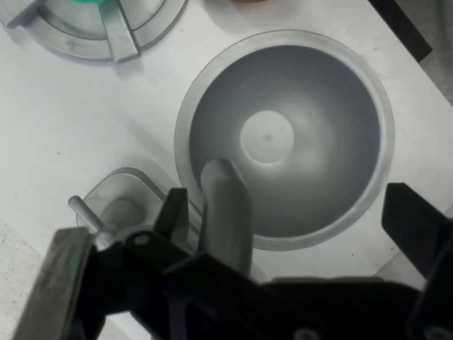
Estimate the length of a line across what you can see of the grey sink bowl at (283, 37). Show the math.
Physical size ~ 16.5 cm
Edge pixels: (192, 82), (377, 193)
Size in pixels = sqrt((377 - 192)**2 + (193 - 82)**2) = 216 px
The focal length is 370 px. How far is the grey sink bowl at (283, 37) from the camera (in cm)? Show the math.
Depth = focal length * physical size / size in pixels = 370 * 16.5 / 216 = 28.3 cm
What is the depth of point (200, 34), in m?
0.272
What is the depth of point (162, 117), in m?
0.278
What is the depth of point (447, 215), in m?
0.285
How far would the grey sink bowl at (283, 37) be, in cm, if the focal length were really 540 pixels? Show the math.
Depth = focal length * physical size / size in pixels = 540 * 16.5 / 216 = 41.2 cm
